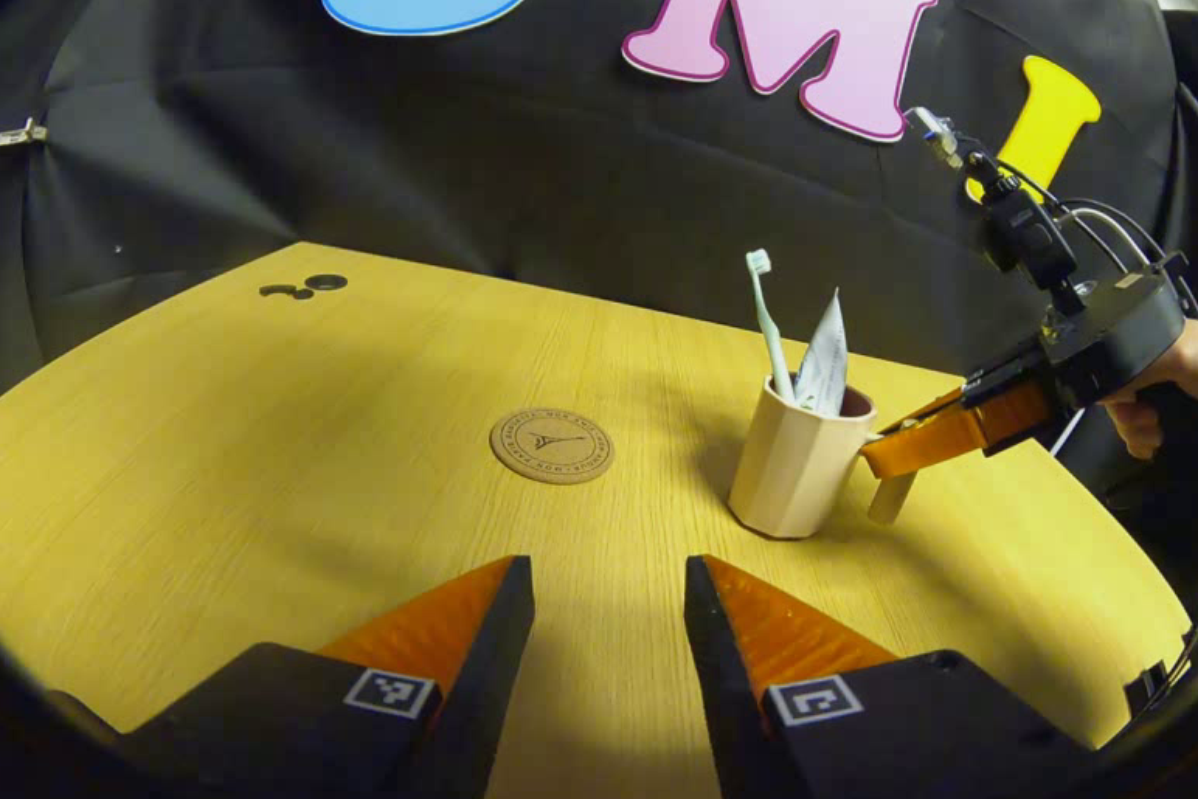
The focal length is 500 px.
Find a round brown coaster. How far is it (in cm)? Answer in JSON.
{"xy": [548, 442], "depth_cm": 36.3}
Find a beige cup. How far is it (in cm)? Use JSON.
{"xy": [803, 446], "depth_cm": 28.1}
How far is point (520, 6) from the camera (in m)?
0.43
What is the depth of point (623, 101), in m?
0.51
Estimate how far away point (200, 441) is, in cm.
24.4
